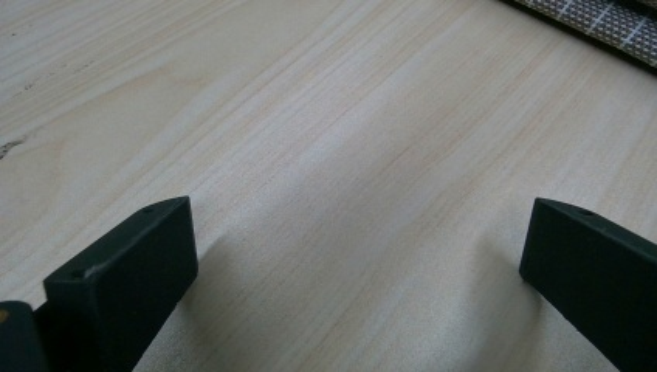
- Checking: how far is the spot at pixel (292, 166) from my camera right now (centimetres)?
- The spot at pixel (292, 166) sits about 11.4cm away.
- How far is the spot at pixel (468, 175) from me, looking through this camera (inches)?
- It's roughly 4.5in from the lens.
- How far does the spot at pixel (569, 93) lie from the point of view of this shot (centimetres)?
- The depth is 13.0cm.
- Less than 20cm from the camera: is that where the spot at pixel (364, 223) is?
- Yes.
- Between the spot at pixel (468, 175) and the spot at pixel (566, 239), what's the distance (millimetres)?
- About 44mm, straight-line.
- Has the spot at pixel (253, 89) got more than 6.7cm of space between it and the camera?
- Yes.
